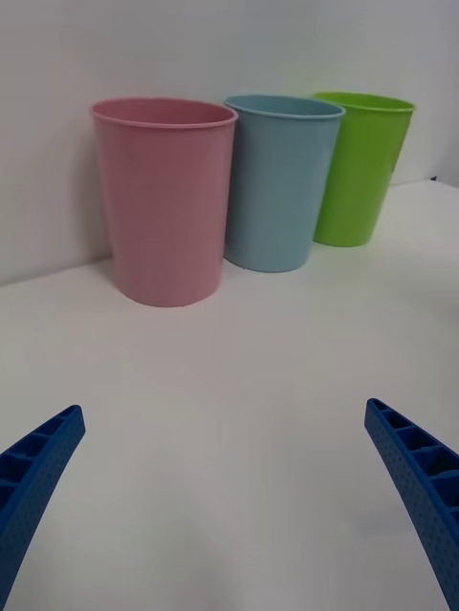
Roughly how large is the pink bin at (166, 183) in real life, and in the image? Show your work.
Physical span ≈ 26.5 cm
Edge pixels: (164, 98), (164, 305)
Span in pixels = 305 - 98 = 207 px
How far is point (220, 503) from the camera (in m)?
0.28
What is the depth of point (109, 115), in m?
0.44
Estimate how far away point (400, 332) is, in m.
0.47
